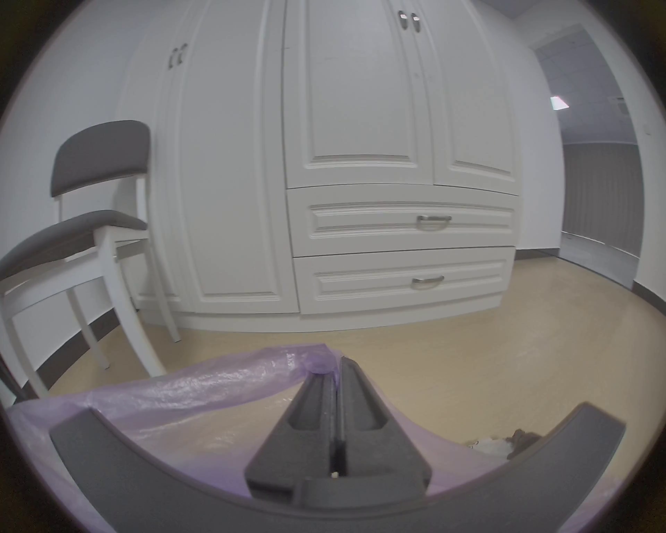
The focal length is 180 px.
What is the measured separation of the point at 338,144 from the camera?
39.4 centimetres

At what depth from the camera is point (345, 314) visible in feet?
1.82

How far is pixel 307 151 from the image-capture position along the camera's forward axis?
0.40 m

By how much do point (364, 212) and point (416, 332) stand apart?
1.333 feet

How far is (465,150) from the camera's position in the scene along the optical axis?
1.289 feet

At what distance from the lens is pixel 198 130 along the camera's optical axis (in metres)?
0.36

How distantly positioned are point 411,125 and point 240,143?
1.482 feet

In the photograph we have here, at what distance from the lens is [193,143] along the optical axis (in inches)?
14.54

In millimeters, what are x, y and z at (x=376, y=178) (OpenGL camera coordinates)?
(112, 223, -419)

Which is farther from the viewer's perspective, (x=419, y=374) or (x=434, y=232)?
(x=434, y=232)

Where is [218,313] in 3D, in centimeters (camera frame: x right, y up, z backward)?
(-39.6, -16.3, -55.1)

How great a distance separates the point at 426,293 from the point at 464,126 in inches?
20.91

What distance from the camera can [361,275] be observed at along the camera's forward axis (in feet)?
1.65

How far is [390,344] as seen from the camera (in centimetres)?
49.3

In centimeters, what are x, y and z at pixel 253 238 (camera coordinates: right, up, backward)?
(-21.7, 7.8, -46.6)

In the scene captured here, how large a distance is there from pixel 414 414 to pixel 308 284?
412mm

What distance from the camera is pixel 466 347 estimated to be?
42.6cm

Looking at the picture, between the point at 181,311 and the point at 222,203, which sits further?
the point at 181,311

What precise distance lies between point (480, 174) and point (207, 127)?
0.81 meters

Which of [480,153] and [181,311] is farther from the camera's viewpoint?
[181,311]

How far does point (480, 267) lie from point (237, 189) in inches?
30.76
